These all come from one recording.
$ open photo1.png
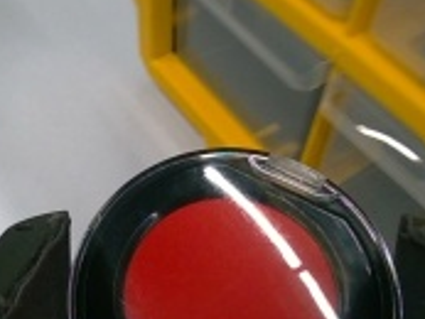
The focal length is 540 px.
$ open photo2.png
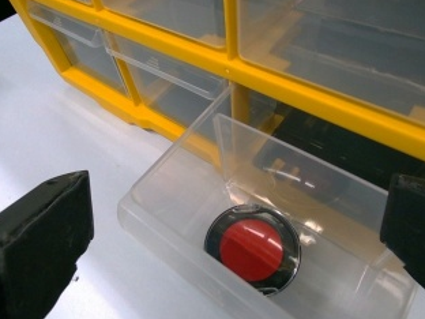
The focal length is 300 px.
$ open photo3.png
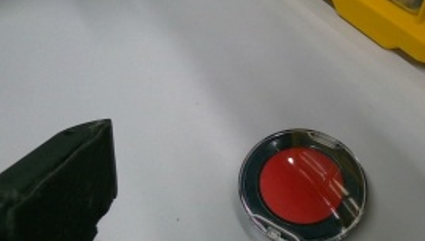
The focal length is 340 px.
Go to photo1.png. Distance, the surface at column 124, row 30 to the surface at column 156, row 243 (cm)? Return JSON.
{"answer_cm": 32.4}
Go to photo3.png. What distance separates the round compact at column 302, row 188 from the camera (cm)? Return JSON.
{"answer_cm": 16.3}
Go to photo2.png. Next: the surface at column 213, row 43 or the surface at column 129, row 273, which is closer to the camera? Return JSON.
{"answer": "surface at column 213, row 43"}
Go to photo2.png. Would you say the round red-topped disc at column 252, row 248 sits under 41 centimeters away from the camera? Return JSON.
{"answer": true}
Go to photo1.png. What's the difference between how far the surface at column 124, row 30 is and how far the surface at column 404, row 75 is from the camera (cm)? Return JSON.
{"answer_cm": 19.3}
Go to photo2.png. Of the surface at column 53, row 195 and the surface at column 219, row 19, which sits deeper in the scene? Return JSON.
{"answer": "surface at column 219, row 19"}
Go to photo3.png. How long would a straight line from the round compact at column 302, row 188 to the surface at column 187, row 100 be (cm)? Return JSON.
{"answer_cm": 9.2}
